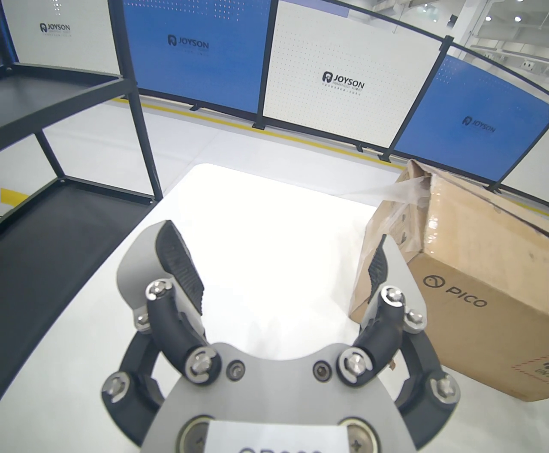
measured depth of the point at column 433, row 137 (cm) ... 215.9
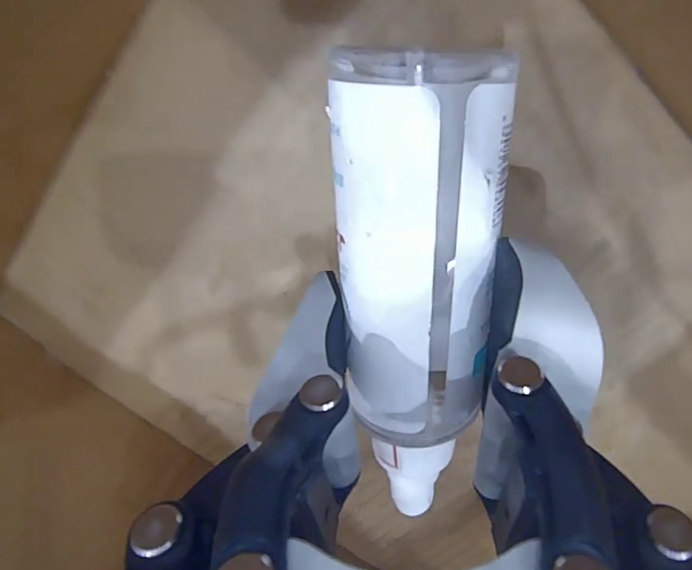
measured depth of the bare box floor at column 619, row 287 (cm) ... 14.0
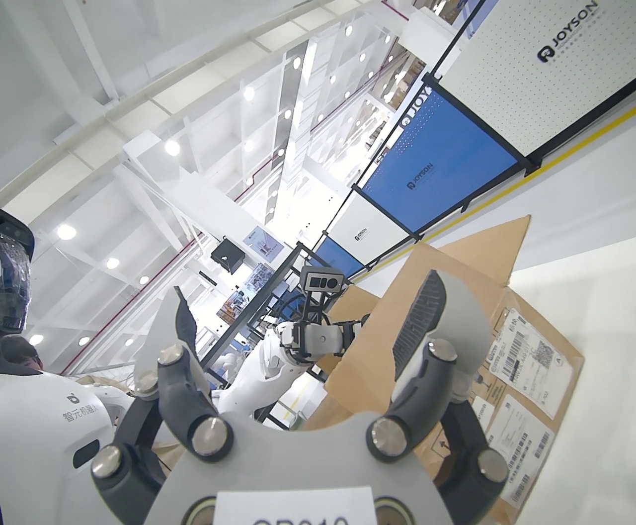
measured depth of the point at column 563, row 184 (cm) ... 144.6
